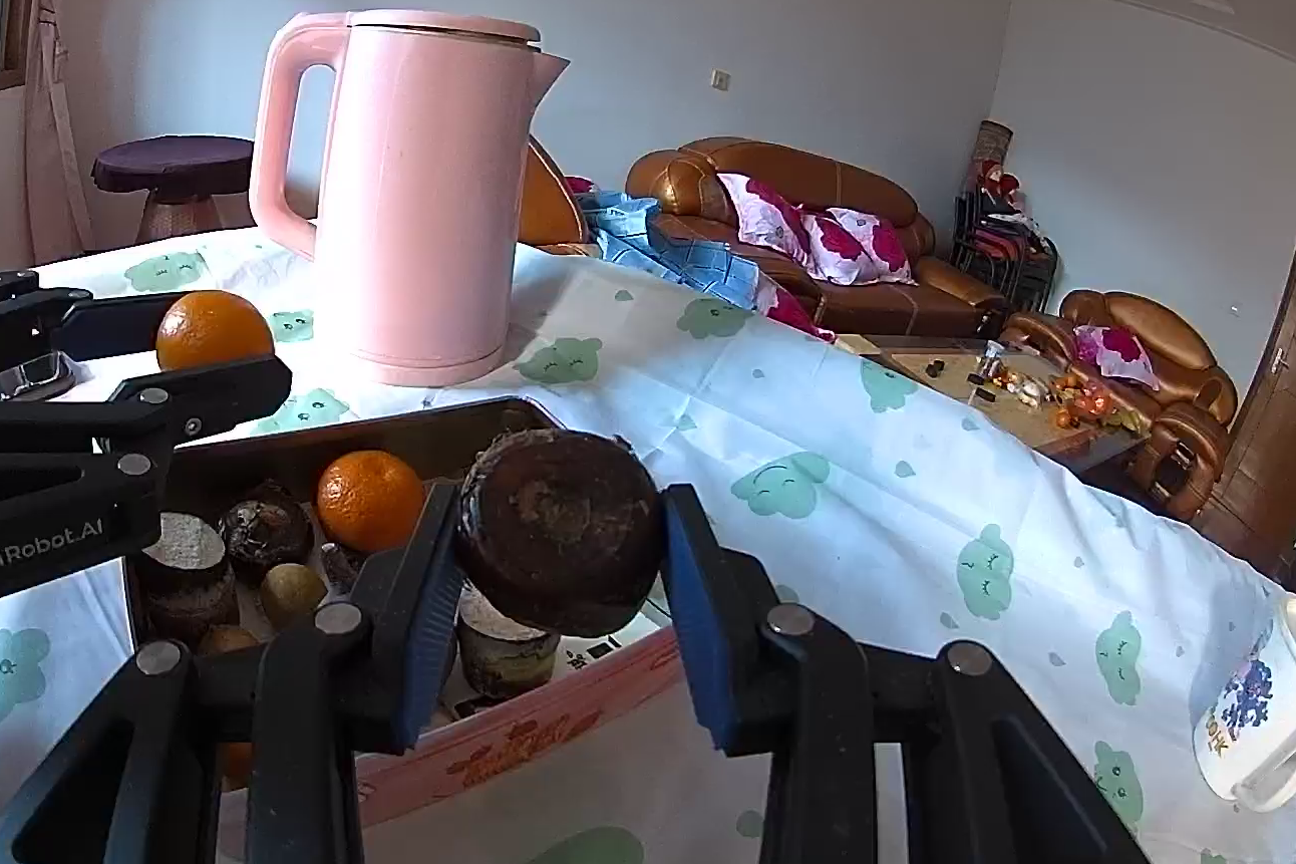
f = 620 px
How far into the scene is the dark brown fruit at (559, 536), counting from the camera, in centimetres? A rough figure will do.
10 centimetres.
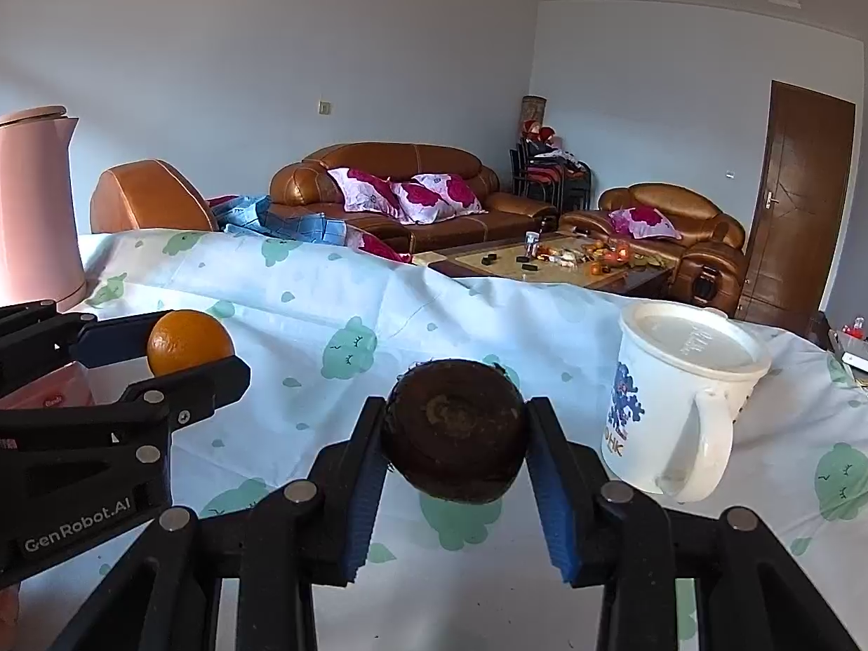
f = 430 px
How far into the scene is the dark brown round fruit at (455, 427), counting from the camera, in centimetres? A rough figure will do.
10 centimetres.
